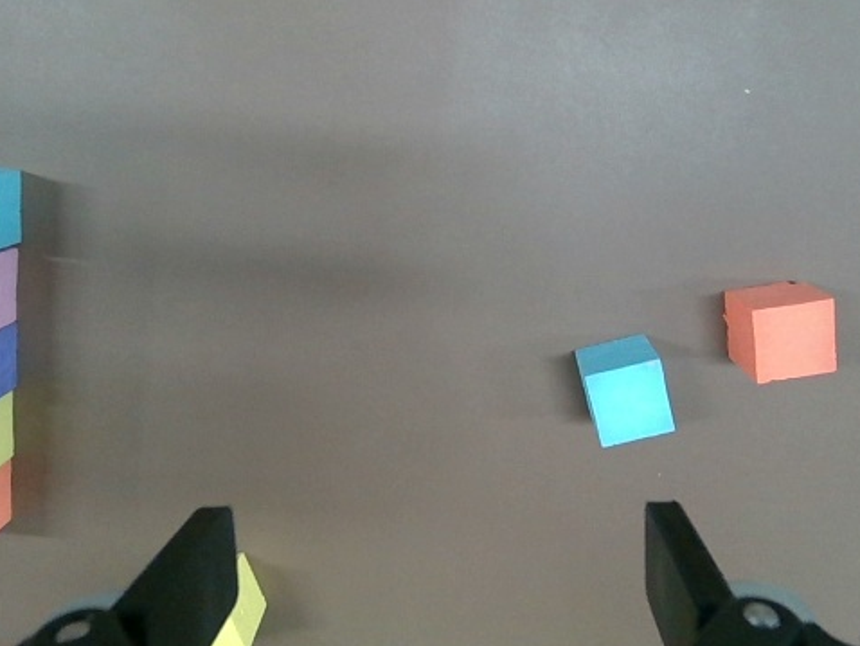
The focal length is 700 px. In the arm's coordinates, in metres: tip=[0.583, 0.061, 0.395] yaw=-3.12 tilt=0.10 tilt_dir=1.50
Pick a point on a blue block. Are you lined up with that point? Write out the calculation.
Blue block: at (621, 373)
Where the gripper would land: (473, 227)
Error right in the image ≈ 0.109 m
Error up in the image ≈ -0.102 m
Image right, in the arm's axes = (cos(yaw), sin(yaw)) = (cos(-3.12), sin(-3.12)) = (-1.000, -0.022)
Image up, in the arm's axes = (-sin(yaw), cos(yaw)) = (0.022, -1.000)
Move = error right × image right + error up × image up = 0.109 × (-1.000, -0.022) + (-0.102) × (0.022, -1.000) = (-0.111, 0.100) m
Target = tip + move = (0.583, 0.061) + (-0.111, 0.100) = (0.472, 0.161) m
Length of the move = √((-0.111)² + 0.100²) = 0.149 m
Lined up (within 0.02 m)? 0.149 ≥ 0.02, so no
